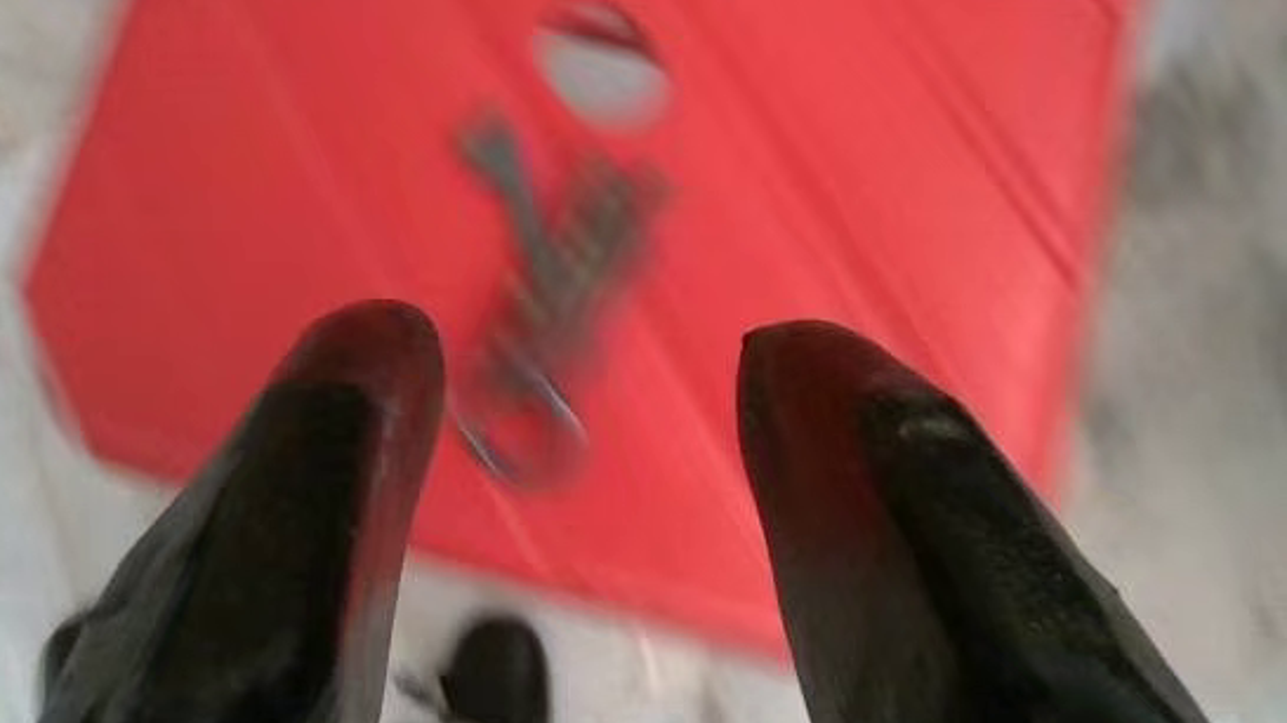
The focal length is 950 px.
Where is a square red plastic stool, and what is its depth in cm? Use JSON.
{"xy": [722, 41], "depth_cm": 23.1}
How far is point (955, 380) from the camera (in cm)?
21.4
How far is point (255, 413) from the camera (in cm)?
7.1
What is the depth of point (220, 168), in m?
0.24
